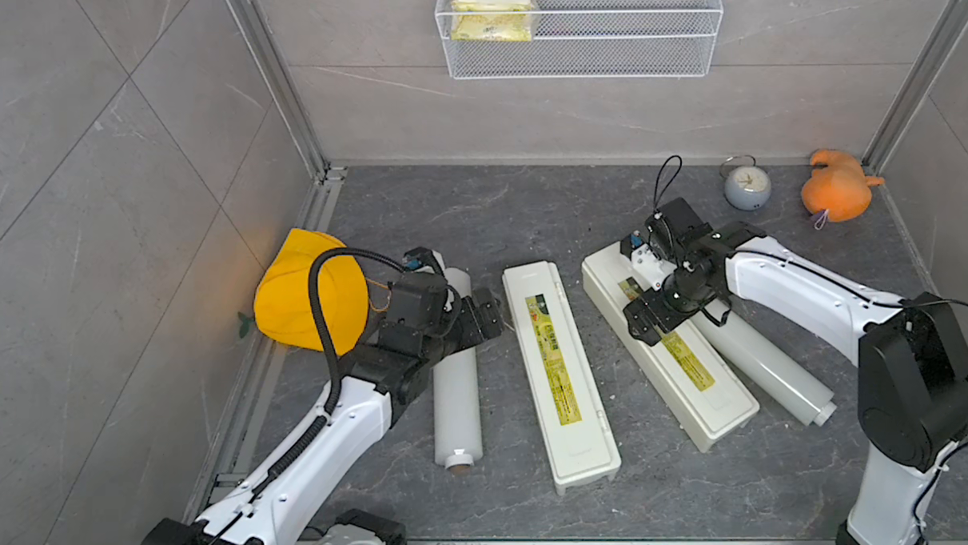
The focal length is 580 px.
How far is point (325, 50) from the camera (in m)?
1.068
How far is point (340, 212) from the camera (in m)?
1.172
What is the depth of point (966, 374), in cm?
50.8
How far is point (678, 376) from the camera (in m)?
0.842
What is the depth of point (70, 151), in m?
0.658
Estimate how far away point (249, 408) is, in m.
0.931
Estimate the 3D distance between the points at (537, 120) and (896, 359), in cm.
82.7
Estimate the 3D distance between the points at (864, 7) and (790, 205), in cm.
37.9
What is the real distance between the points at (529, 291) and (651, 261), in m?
0.213
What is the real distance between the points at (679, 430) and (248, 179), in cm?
82.9
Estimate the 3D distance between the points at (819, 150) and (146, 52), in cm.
119.0
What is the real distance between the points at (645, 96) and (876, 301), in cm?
71.0
